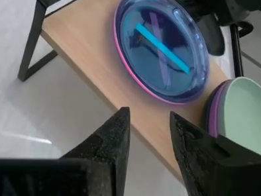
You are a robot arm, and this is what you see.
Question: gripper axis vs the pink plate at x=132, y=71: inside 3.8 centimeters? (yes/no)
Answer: Yes.

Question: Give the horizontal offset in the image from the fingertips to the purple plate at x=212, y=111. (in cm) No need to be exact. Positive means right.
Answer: +9

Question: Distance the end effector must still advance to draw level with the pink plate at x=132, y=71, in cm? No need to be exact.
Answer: 11

